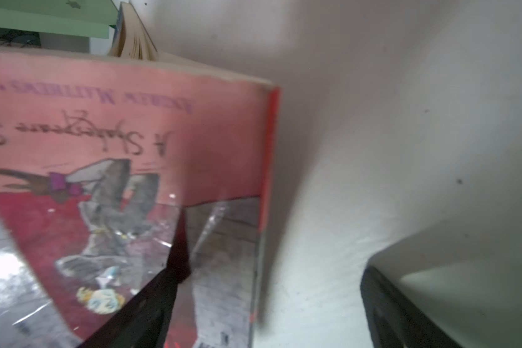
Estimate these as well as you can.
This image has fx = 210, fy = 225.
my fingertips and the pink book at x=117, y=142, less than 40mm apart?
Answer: nope
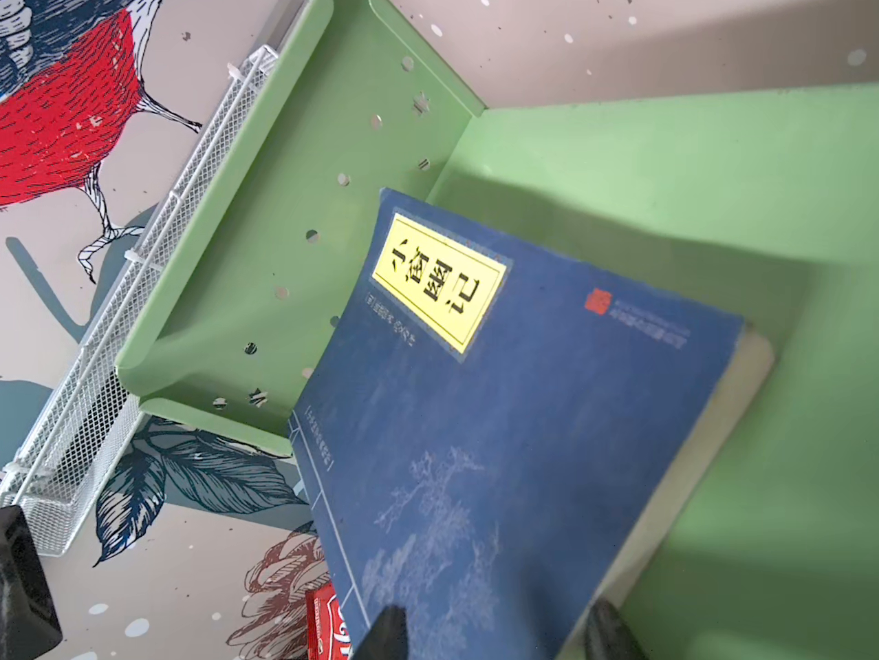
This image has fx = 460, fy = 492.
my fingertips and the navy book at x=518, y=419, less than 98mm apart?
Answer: yep
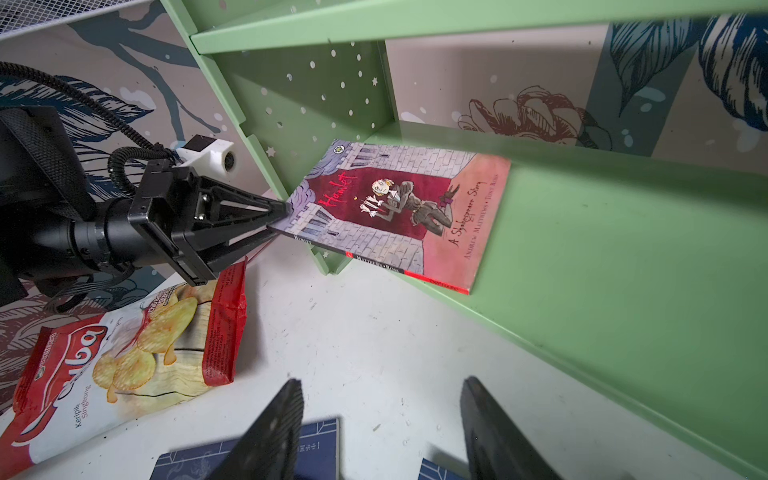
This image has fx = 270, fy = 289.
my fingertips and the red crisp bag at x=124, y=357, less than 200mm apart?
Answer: nope
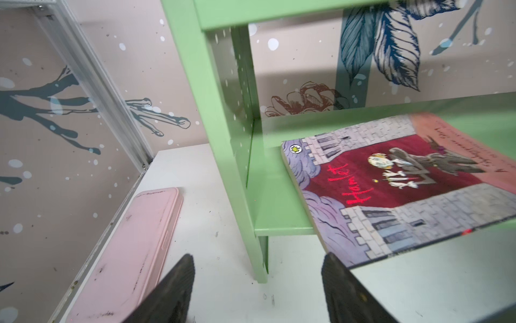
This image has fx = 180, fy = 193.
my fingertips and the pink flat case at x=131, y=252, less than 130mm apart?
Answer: nope
